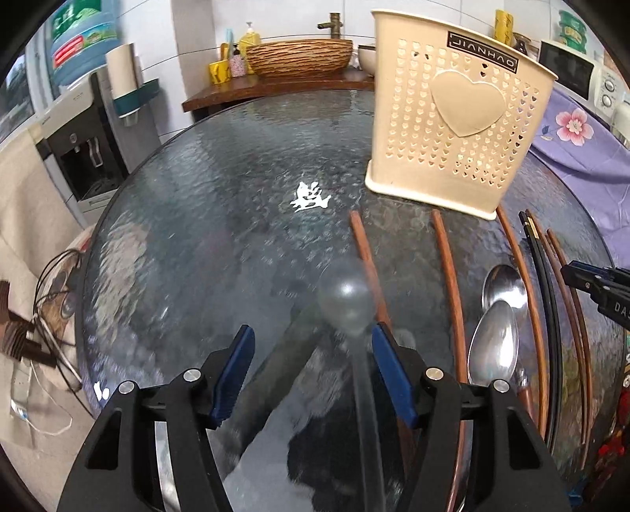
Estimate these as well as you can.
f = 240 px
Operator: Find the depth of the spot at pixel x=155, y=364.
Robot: 116 mm
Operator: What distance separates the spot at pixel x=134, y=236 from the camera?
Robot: 185 mm
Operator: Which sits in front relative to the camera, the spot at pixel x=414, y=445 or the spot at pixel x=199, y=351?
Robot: The spot at pixel x=414, y=445
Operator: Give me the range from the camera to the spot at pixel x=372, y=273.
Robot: 153 mm
